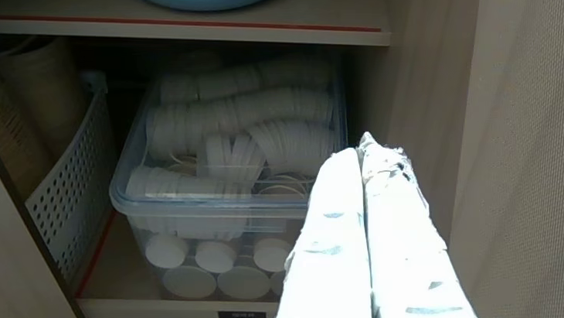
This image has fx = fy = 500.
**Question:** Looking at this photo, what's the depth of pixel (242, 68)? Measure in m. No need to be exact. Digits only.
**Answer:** 0.84

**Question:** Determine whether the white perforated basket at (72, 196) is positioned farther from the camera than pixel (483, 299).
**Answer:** Yes

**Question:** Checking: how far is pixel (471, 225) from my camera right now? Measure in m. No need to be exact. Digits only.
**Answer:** 0.29

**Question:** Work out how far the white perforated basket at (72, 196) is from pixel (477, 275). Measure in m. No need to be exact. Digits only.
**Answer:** 0.64

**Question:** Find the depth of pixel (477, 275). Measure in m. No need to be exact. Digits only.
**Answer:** 0.28

